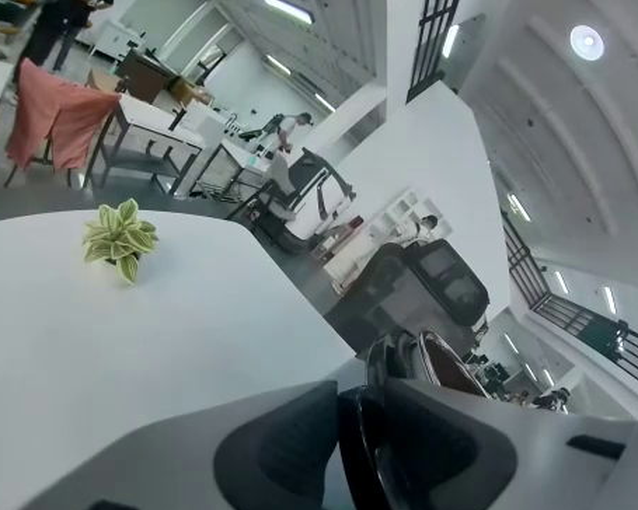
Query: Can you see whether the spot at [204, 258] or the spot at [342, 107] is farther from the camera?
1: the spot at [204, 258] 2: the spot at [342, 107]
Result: 2
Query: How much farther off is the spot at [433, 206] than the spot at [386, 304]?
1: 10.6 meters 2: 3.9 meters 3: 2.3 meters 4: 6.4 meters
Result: 3
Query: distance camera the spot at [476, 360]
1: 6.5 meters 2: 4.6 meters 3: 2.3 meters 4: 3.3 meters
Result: 2
